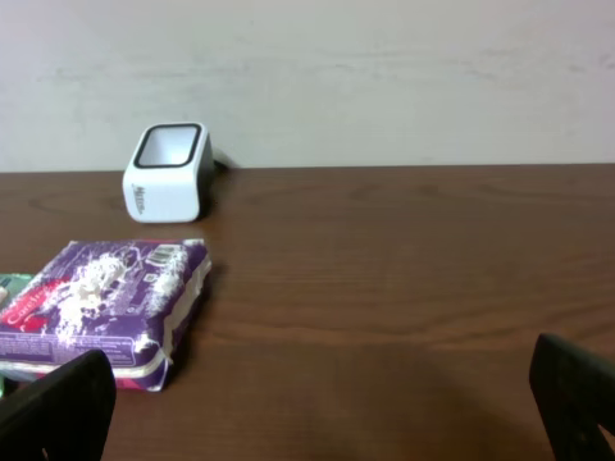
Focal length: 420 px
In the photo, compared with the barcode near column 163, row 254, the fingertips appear lower.
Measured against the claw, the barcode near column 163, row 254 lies left.
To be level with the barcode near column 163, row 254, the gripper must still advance 0.226 m.
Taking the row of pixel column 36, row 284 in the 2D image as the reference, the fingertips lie below it.
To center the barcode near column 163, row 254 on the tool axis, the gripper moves 0.122 m to the left and 0.088 m down.
